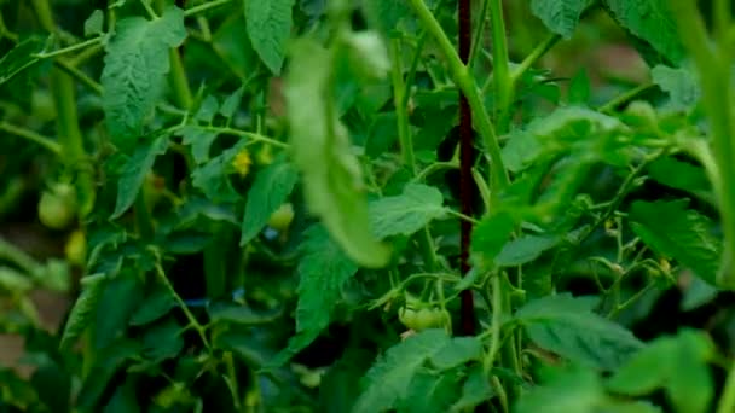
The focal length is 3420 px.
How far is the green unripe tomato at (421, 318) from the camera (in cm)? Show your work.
Endpoints: (398, 319), (450, 320)
Real size: about 3.4 cm
Size in the image = sqrt((450 - 398)^2 + (320 - 319)^2) = 52 px
Distance = focal length * real size / size in the image = 3420 * 3.4 / 52 = 223.6 cm
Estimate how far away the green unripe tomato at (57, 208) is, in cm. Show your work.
Endpoints: (57, 182), (57, 229)
Real size: about 3.7 cm
Size in the image = 229 - 182 = 47 px
Distance = focal length * real size / size in the image = 3420 * 3.7 / 47 = 269.2 cm
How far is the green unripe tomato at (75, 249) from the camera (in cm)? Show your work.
Endpoints: (76, 229), (76, 265)
Real size: about 2.9 cm
Size in the image = 265 - 229 = 36 px
Distance = focal length * real size / size in the image = 3420 * 2.9 / 36 = 275.5 cm
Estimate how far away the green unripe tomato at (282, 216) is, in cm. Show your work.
Endpoints: (290, 203), (275, 229)
Real size: about 2.3 cm
Size in the image = sqrt((290 - 275)^2 + (229 - 203)^2) = 30 px
Distance = focal length * real size / size in the image = 3420 * 2.3 / 30 = 262.2 cm
